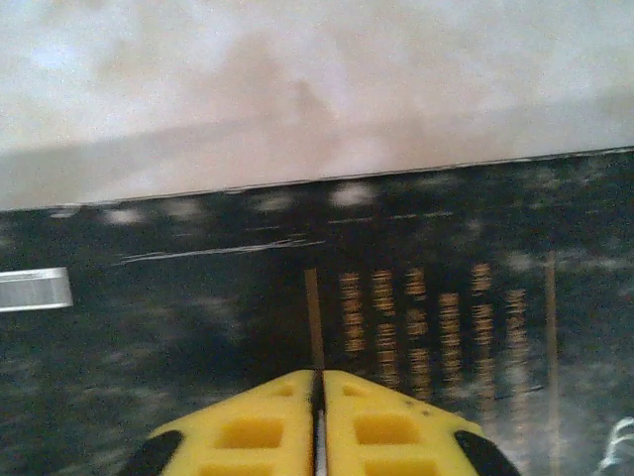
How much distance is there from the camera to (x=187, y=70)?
4.24 inches

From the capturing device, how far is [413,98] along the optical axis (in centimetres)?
10.3

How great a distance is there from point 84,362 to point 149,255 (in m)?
0.034

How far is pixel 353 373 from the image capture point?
0.093 meters

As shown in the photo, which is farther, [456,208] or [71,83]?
[71,83]

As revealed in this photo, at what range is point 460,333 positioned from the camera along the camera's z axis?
8.9 cm

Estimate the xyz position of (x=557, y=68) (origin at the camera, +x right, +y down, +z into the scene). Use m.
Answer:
(0.061, -0.044, 0.098)

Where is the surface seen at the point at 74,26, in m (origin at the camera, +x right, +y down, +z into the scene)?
(-0.069, -0.061, 0.110)

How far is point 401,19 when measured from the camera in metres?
0.101

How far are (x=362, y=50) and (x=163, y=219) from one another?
67mm

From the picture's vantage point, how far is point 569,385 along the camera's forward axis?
8.8cm

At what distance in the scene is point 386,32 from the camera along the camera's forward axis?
10.2 centimetres

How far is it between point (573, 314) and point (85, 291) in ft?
0.382

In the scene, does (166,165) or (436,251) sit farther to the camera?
(166,165)

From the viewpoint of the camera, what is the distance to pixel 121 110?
11.1 centimetres

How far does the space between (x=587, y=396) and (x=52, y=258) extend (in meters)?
0.133

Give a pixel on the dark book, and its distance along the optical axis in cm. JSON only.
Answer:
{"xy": [178, 337], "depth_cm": 9.6}
